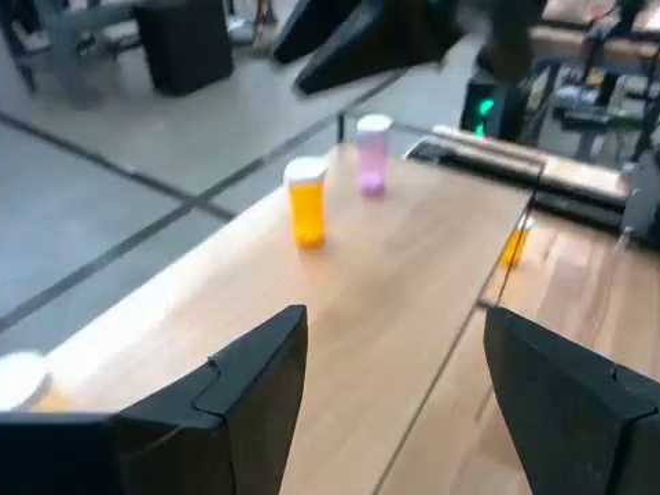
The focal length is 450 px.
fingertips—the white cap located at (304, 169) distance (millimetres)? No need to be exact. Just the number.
212
